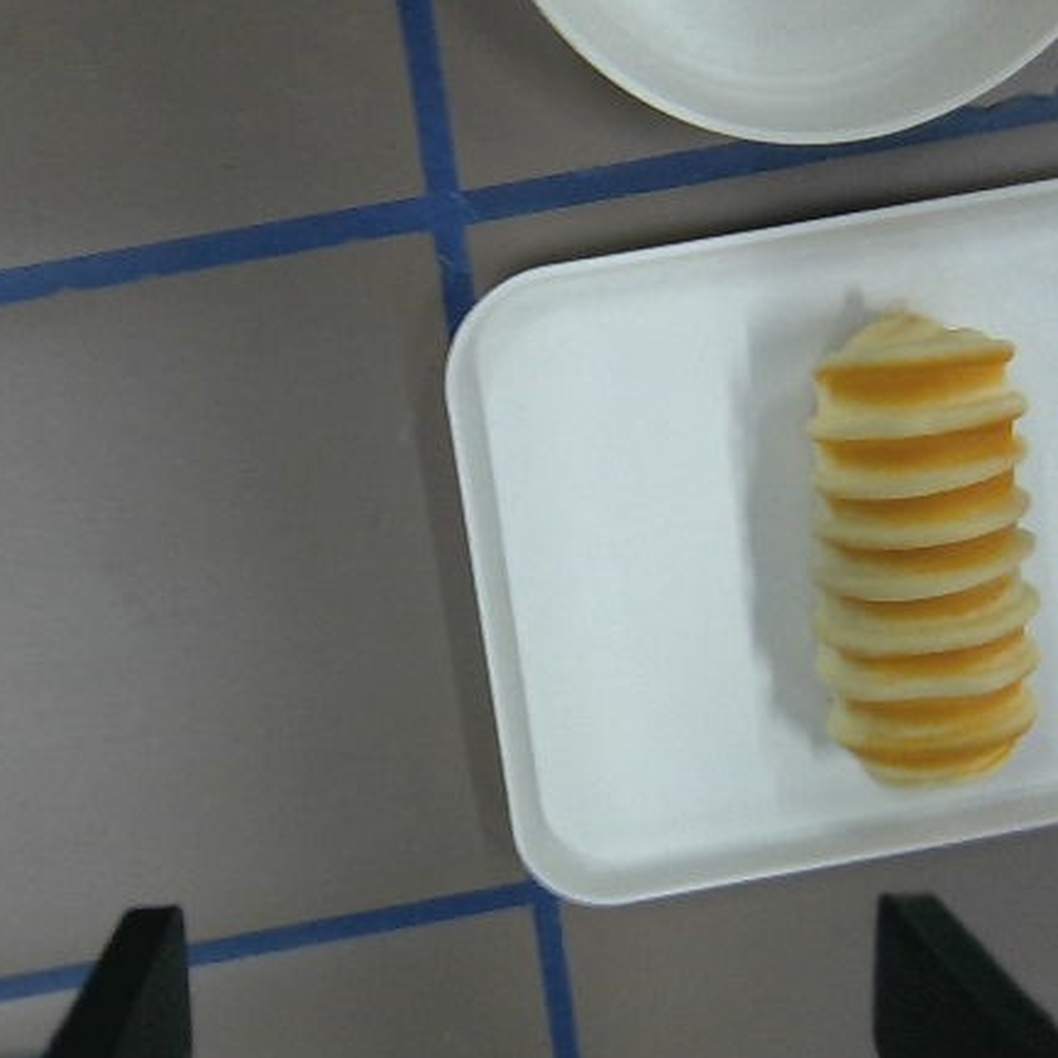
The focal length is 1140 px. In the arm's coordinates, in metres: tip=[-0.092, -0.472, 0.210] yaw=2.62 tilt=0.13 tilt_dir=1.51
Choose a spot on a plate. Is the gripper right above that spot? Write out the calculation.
Plate: at (626, 389)
Going straight down, the gripper lands at: (436, 544)
Gap right in the image ≈ 0.061 m
Gap up in the image ≈ 0.050 m
Image right, in the arm's axes = (cos(yaw), sin(yaw)) = (cos(2.62), sin(2.62)) = (-0.867, 0.498)
Image up, in the arm's axes = (-sin(yaw), cos(yaw)) = (-0.498, -0.867)
Move = gap right × image right + gap up × image up = 0.061 × (-0.867, 0.498) + 0.050 × (-0.498, -0.867) = (-0.078, -0.013) m
Target = tip + move = (-0.092, -0.472) + (-0.078, -0.013) = (-0.170, -0.485) m
Length of the move = √((-0.078)² + (-0.013)²) = 0.079 m
Lined up (within 0.02 m)? 0.079 ≥ 0.02, so no
